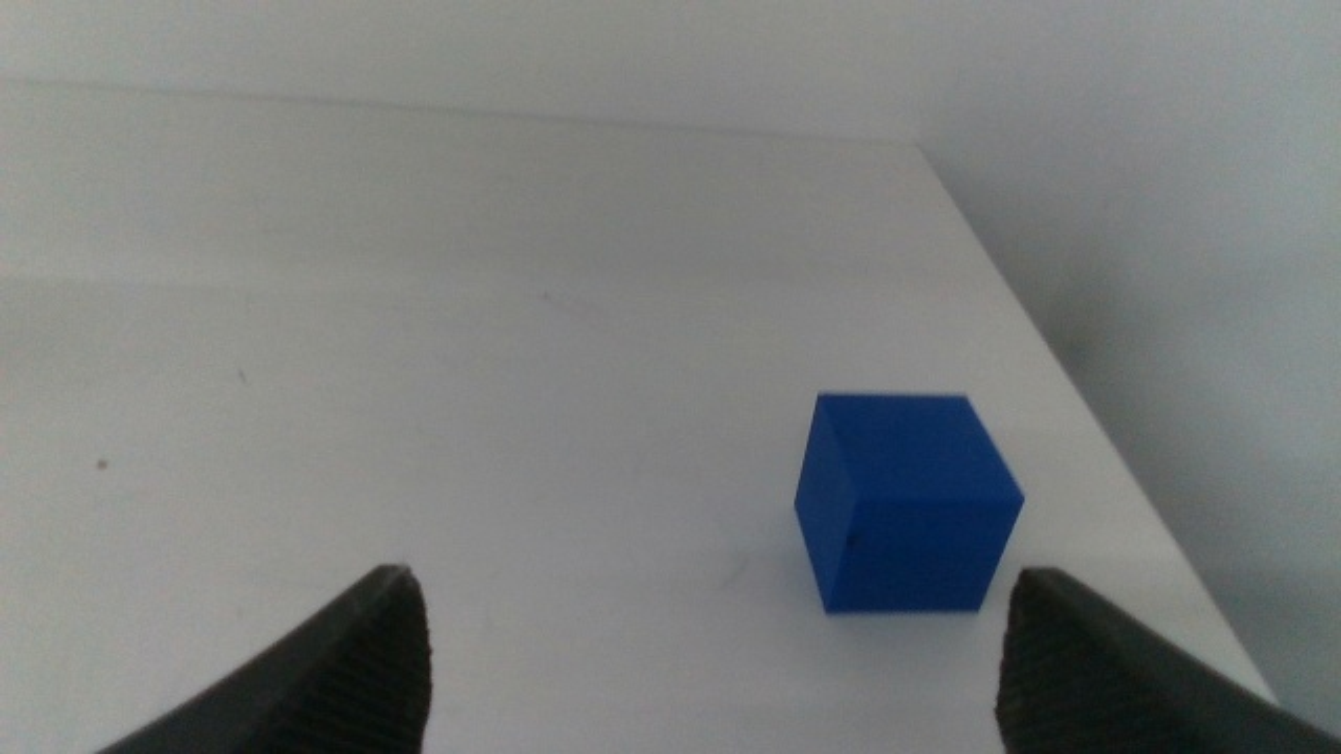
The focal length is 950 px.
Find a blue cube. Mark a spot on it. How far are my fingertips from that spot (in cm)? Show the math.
Where the fingertips would meet: at (723, 627), depth ≈ 11.9 cm
Blue cube: at (910, 499), depth ≈ 27.1 cm
Forward = object depth - fingertip depth = 27.1 - 11.9 = 15.2 cm
Right of the fingertips ≈ 6.2 cm
Down from the fingertips ≈ 0.4 cm
Straight-line distance = √(forward² + right² + down²) = √(15.2² + 6.2² + 0.4²) = 16.4 cm
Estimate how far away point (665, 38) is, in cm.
59.2
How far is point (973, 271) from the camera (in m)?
0.502
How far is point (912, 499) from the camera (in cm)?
27.1
